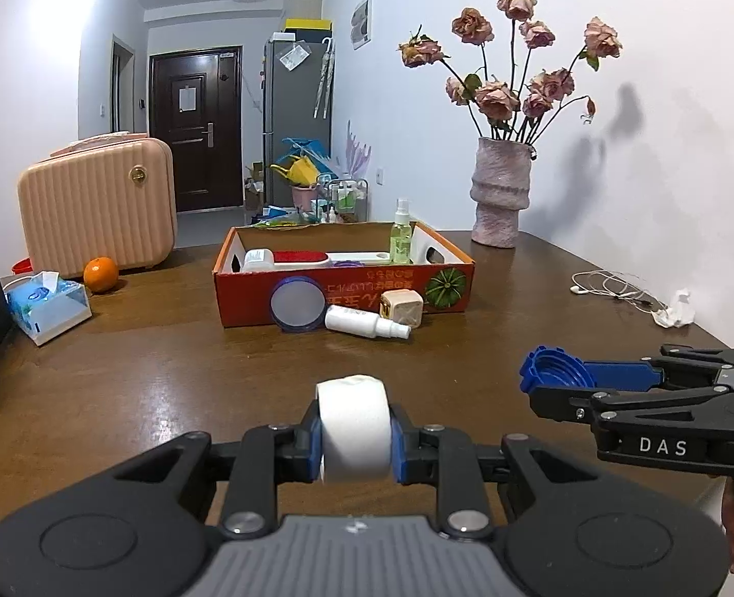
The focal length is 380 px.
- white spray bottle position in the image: (364, 323)
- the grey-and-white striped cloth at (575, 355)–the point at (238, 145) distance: no grey-and-white striped cloth visible
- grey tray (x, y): not in frame
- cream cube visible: YES
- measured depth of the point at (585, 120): 63 centimetres
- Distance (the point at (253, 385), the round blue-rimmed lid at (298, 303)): 12 centimetres
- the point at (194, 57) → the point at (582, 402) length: 510 centimetres
